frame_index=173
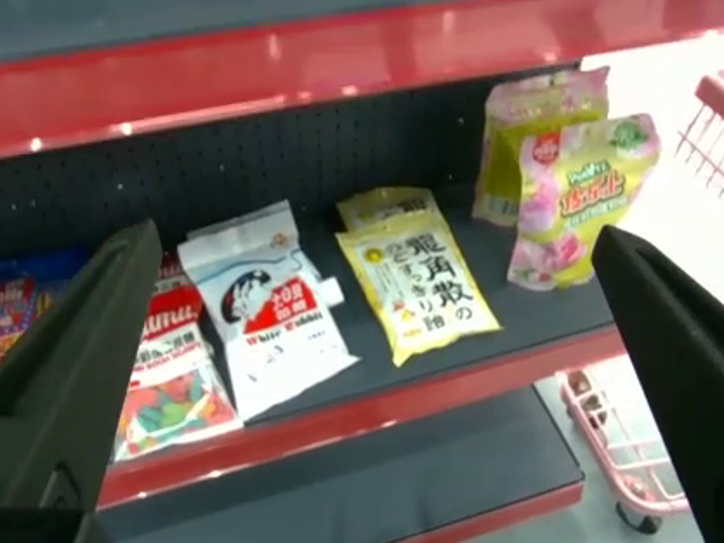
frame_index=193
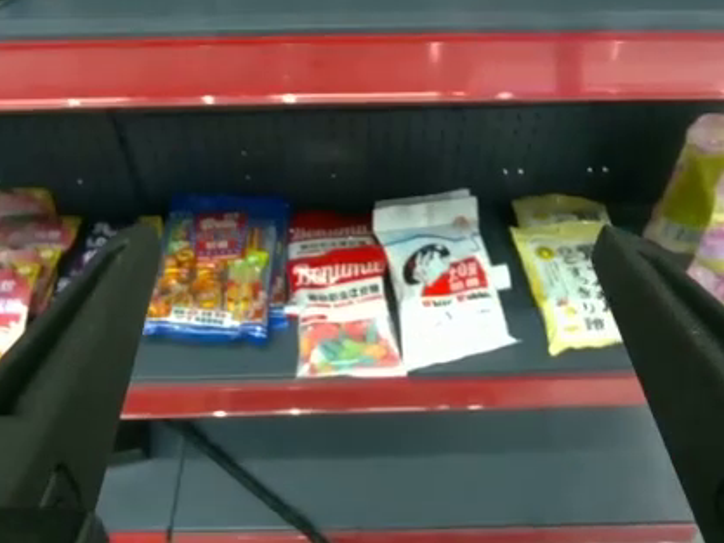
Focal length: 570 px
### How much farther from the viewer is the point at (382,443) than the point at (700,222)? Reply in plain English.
The range offset of the point at (382,443) beyond the point at (700,222) is 268 millimeters.

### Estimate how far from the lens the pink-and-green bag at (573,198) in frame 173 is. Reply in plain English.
The distance from the camera to the pink-and-green bag at (573,198) in frame 173 is 628 millimeters.

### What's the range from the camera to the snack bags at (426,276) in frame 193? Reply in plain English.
From the lens, the snack bags at (426,276) in frame 193 is about 699 millimeters away.

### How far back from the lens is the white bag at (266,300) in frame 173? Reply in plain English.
The camera is separated from the white bag at (266,300) in frame 173 by 624 millimeters.

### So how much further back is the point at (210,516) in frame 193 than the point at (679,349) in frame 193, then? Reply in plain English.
Along the optical axis, the point at (210,516) in frame 193 is offset behind the point at (679,349) in frame 193 by 817 millimeters.

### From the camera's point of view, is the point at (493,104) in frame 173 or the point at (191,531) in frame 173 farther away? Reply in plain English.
Between the point at (191,531) in frame 173 and the point at (493,104) in frame 173, the one lying at greater depth is the point at (191,531) in frame 173.

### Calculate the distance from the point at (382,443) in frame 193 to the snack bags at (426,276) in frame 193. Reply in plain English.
The distance from the point at (382,443) in frame 193 to the snack bags at (426,276) in frame 193 is 442 millimeters.

